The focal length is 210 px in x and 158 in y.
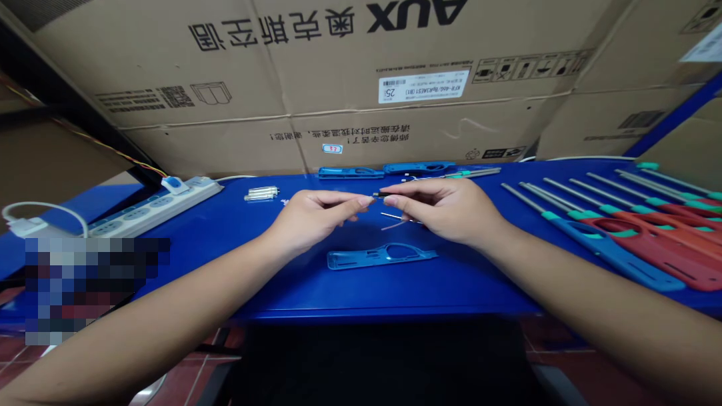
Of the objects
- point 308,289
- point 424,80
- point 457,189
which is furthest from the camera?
point 424,80

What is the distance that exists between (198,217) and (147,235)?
0.087 m

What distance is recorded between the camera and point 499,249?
20.6cm

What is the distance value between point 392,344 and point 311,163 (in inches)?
18.89

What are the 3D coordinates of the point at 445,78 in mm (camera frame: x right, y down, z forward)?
(136, -269, 369)

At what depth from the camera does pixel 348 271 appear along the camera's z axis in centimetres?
28.2

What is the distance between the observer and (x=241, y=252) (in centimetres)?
20.6

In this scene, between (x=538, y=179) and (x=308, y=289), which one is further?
(x=538, y=179)

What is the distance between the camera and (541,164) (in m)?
0.525

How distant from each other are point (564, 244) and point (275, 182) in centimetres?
55.2

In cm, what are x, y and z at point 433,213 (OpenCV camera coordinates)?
(7.2, 1.3, 21.9)

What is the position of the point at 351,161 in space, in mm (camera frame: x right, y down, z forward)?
(-24, -128, 497)

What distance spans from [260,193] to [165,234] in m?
0.198

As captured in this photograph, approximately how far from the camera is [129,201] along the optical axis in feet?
1.522

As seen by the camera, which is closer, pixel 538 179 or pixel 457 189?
pixel 457 189

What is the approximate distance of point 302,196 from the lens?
9.50 inches

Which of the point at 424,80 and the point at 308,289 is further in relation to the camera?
the point at 424,80

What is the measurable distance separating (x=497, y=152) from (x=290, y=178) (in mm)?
490

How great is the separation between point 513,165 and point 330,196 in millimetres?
482

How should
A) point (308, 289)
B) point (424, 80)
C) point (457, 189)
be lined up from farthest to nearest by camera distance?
1. point (424, 80)
2. point (308, 289)
3. point (457, 189)

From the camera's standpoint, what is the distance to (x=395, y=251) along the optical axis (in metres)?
0.308

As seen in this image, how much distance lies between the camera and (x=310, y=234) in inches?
8.65

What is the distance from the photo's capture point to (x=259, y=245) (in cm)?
21.2
